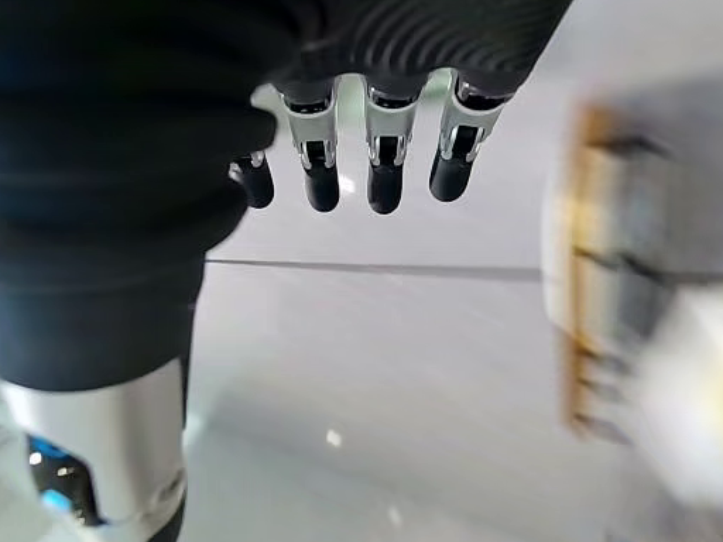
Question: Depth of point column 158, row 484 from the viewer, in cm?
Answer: Estimated at 11.2cm.

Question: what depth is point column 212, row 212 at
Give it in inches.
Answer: Somewhere near 2.8in.

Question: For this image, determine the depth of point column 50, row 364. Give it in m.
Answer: Somewhere near 0.078m.

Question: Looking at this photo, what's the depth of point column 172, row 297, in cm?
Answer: 7.4cm or so.

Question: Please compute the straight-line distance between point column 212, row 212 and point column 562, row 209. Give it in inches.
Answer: 12.6in

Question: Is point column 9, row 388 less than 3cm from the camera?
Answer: No

